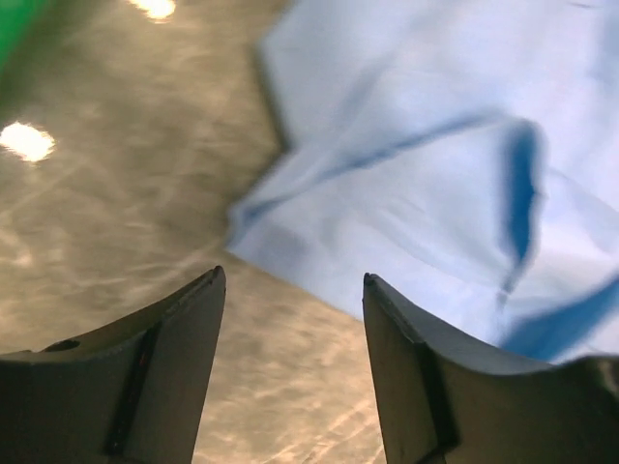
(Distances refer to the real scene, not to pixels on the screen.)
Q: distance between the spot at pixel [162, 437] and the spot at pixel [408, 286]? Answer in a sentence.
=> From the spot at pixel [162, 437] to the spot at pixel [408, 286] it is 20.5 cm.
How much distance separates the camera from the spot at pixel [162, 437]? Answer in a sentence.
=> From the viewpoint of this photo, the spot at pixel [162, 437] is 8.9 cm away.
Depth to the spot at pixel [370, 89], please. Answer in a sentence.
=> The scene depth at the spot at pixel [370, 89] is 16.9 cm.
farther from camera: the spot at pixel [617, 115] than the spot at pixel [64, 73]? Answer yes or no.
=> yes
Who's farther from the camera here, the spot at pixel [352, 211] or the spot at pixel [408, 286]? Answer in a sentence.
=> Depth comparison of the spot at pixel [352, 211] and the spot at pixel [408, 286]: the farther is the spot at pixel [408, 286].
How much distance separates the camera from the spot at pixel [312, 356]? Answer in a sentence.
=> Seen from the camera, the spot at pixel [312, 356] lies at a depth of 25.9 cm.
Report the point-to-point distance between the spot at pixel [64, 73] and the spot at pixel [370, 89]. Answer in a sentence.
=> In the real scene, the spot at pixel [64, 73] and the spot at pixel [370, 89] are separated by 12.2 cm, point to point.
